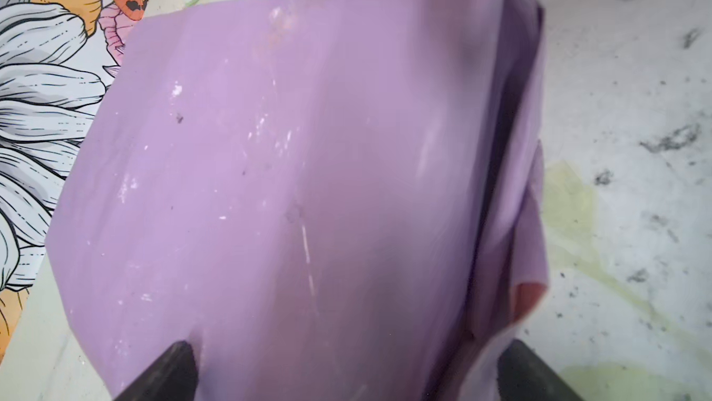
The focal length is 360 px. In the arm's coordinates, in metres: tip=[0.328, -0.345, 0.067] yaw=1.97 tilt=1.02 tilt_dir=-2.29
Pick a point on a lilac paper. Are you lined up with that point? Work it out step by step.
Lilac paper: at (307, 131)
Going straight down, the gripper lands at: (428, 353)
Offset right in the image ~ 0.001 m
Offset up in the image ~ 0.056 m
Image right, in the arm's axes = (cos(yaw), sin(yaw)) = (cos(1.97), sin(1.97)) = (-0.389, 0.921)
Image up, in the arm's axes = (-sin(yaw), cos(yaw)) = (-0.921, -0.389)
Move = offset right * image right + offset up * image up = 0.001 * (-0.389, 0.921) + 0.056 * (-0.921, -0.389) = (-0.052, -0.021) m
New position = tip + move = (0.328, -0.345) + (-0.052, -0.021) = (0.276, -0.366) m
Length of the move = sqrt((-0.052)**2 + (-0.021)**2) = 0.056 m
Lined up (within 0.02 m)? 0.056 >= 0.02, so no
